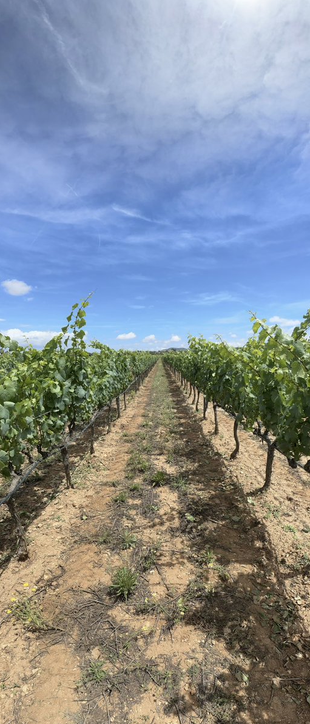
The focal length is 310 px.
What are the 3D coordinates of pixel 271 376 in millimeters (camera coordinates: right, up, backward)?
(2065, -276, -5480)

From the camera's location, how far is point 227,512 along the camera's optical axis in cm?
634

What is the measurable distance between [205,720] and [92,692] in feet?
3.77

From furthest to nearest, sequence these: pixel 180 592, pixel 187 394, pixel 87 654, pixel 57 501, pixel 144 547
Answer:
pixel 187 394, pixel 57 501, pixel 144 547, pixel 180 592, pixel 87 654

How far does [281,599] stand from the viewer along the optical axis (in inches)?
168

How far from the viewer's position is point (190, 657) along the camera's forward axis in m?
3.49

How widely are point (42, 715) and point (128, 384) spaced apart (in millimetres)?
14624

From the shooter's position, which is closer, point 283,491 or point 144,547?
point 144,547

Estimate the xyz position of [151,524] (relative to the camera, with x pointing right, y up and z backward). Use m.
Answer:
(-0.07, -3.17, -5.96)

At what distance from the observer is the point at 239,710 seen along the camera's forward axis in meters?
3.00

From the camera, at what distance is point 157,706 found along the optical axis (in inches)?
120

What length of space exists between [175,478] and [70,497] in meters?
2.57

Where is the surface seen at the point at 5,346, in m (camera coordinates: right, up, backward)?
(-2.76, 0.27, -5.70)

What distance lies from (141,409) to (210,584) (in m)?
12.5

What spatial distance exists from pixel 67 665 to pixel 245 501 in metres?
4.39

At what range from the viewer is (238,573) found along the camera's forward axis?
4709mm

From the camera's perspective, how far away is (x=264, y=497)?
6750 mm

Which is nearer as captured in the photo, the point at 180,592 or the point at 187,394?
the point at 180,592

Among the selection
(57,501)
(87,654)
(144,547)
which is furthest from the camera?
(57,501)

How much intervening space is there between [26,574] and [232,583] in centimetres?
314

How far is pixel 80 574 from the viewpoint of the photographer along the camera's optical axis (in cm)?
476

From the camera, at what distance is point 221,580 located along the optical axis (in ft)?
15.0

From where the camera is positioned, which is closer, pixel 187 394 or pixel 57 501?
pixel 57 501
